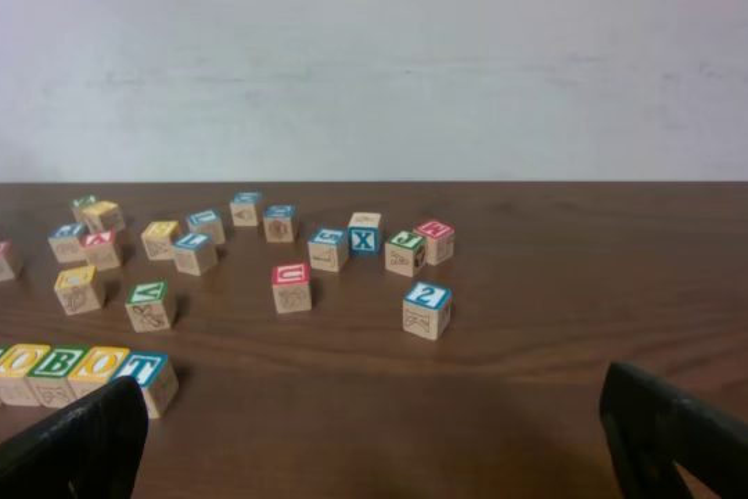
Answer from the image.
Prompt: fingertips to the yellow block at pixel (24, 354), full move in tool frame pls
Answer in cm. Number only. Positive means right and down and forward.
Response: -23.9, 12.7, 18.0

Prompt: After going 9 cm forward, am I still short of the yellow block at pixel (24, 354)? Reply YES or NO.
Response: YES

